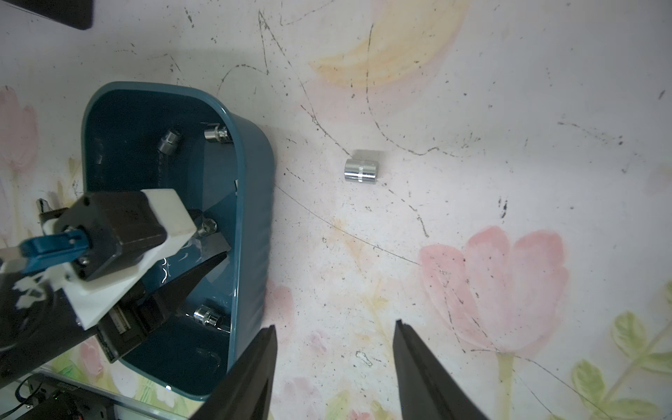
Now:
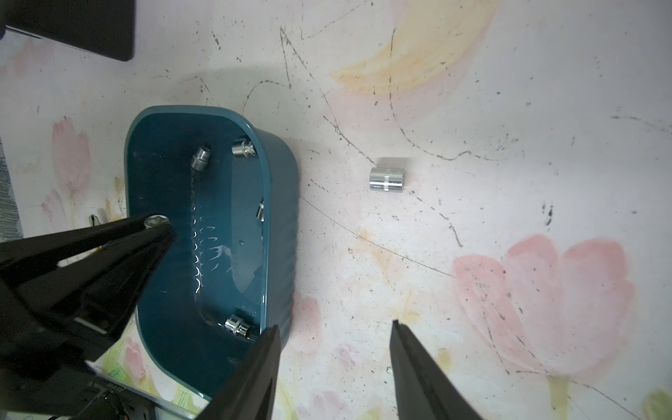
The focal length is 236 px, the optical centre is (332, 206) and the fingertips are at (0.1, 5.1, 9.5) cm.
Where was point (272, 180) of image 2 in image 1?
[247, 167]
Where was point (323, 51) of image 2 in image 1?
[302, 40]
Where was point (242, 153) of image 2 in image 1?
[215, 138]
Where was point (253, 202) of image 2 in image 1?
[225, 190]
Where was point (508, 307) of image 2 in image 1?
[466, 292]
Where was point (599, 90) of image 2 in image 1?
[549, 98]
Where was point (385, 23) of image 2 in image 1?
[364, 18]
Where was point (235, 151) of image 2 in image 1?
[207, 135]
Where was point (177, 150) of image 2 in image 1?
[144, 132]
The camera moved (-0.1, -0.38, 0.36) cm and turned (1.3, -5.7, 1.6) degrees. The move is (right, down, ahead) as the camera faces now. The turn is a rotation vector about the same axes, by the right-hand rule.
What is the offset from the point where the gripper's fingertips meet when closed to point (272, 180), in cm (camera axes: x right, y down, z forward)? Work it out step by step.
Same point in image 1: (247, 167)
Lens distortion: small
Corrected for the turn = (247, 167) rotated by (-1.3, 5.7, -1.6) degrees = (272, 176)
Disparity in y = 176 - 180 = -4 px, too small to triangulate
Estimated depth ≈ 16.6 cm
Right of the camera = (x - centre x) * depth / focal length = (272 - 332) * 16.6 / 236 = -4.2 cm
Down from the camera = (y - centre y) * depth / focal length = (180 - 206) * 16.6 / 236 = -1.8 cm
From the fingertips = (right, down, depth) - fingertips = (-4.2, -1.8, 16.6) - (0.1, 5.1, 9.5) = (-4.3, -6.9, 7.1) cm
Between the fingers? no
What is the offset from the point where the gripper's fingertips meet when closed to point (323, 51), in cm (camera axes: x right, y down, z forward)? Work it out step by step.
Same point in image 1: (302, 40)
Lens distortion: small
Corrected for the turn = (302, 40) rotated by (-1.3, 5.7, -1.6) degrees = (321, 50)
Disparity in x = 321 - 323 = -2 px, too small to triangulate
Estimated depth ≈ 20.4 cm
Right of the camera ≈ -0.8 cm
Down from the camera ≈ -12.4 cm
From the fingertips = (right, down, depth) - fingertips = (-0.8, -12.4, 20.4) - (0.1, 5.1, 9.5) = (-0.9, -17.5, 10.9) cm
Between the fingers? no
